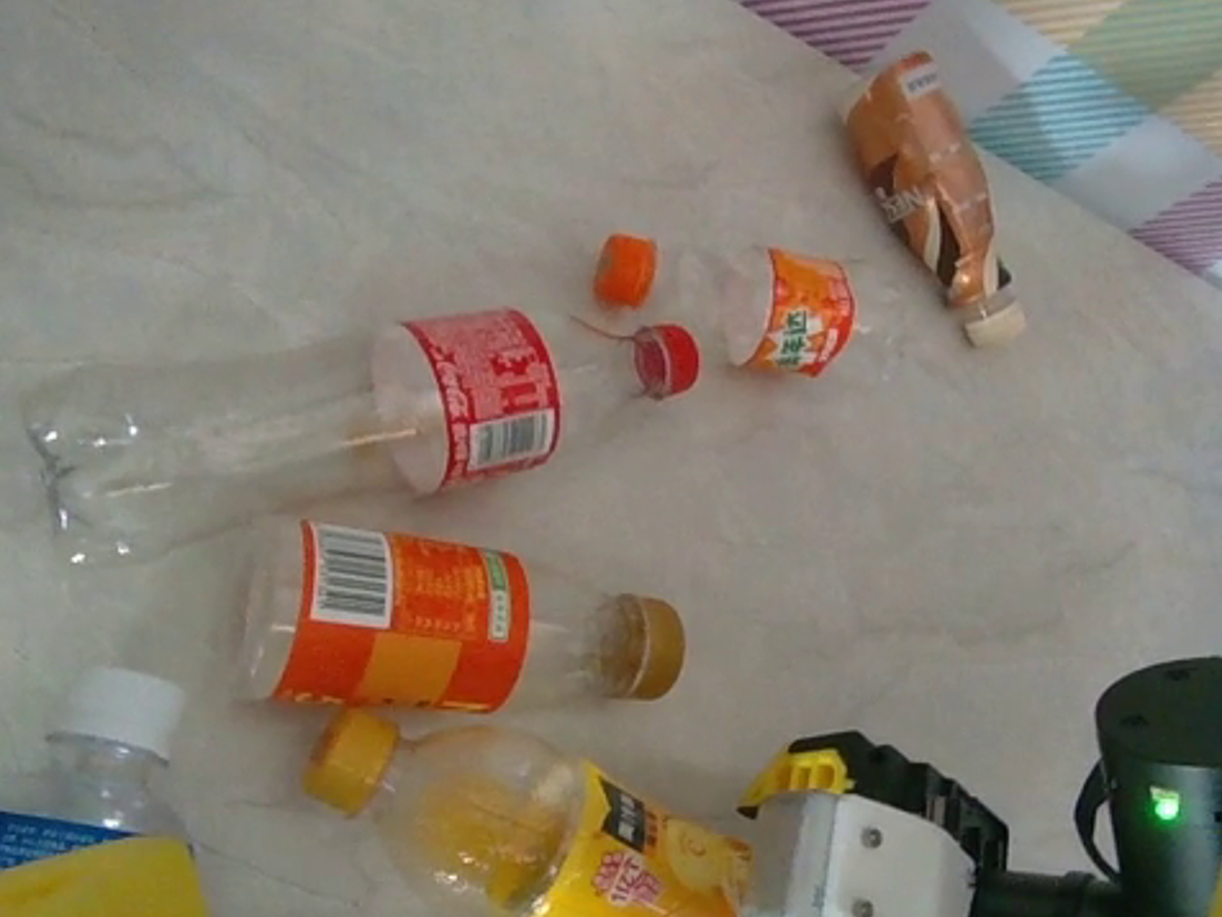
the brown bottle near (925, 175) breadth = 56 mm
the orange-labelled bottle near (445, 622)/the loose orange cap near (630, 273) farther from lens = the loose orange cap
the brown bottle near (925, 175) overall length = 165 mm
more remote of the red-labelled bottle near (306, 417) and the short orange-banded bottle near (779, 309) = the short orange-banded bottle
